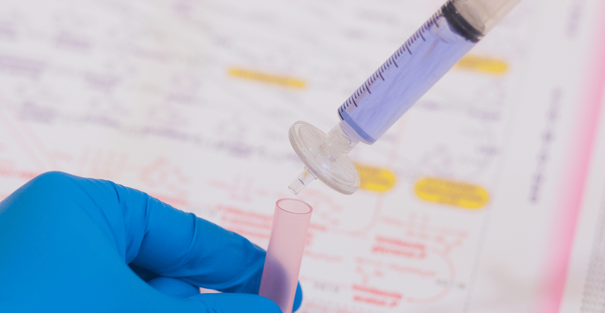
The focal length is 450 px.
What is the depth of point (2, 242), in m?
0.128
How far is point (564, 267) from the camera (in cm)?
19.1
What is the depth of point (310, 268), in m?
0.194
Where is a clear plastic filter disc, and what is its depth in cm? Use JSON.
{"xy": [324, 158], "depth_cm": 13.4}
